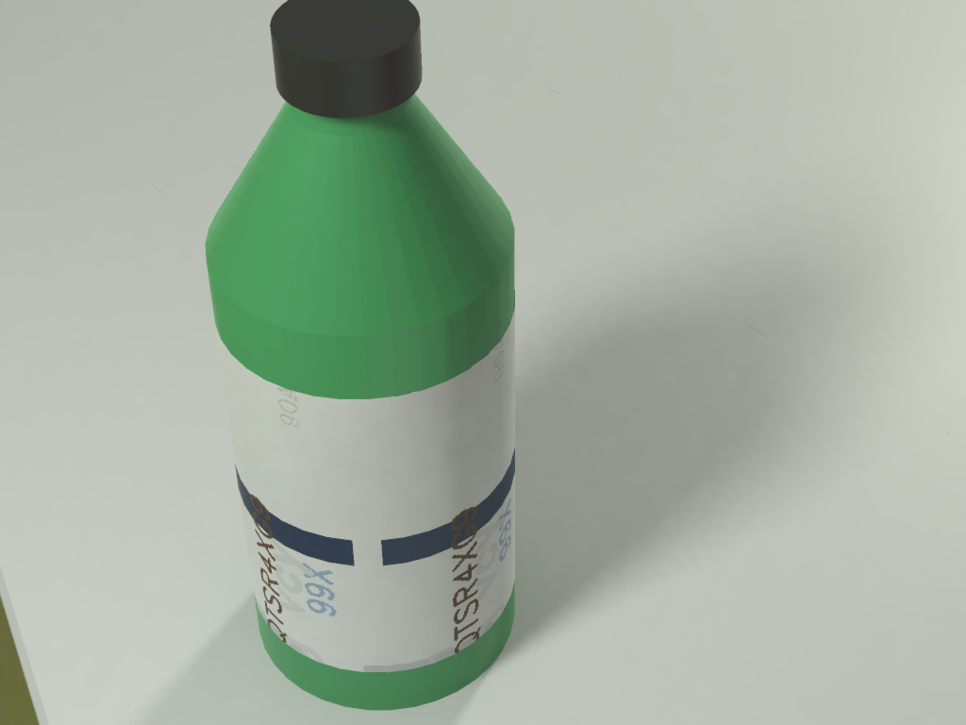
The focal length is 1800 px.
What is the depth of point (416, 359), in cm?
37.6
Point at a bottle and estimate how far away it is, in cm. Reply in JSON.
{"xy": [369, 370], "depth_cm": 37.5}
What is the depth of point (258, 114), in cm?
65.3
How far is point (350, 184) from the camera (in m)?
0.363
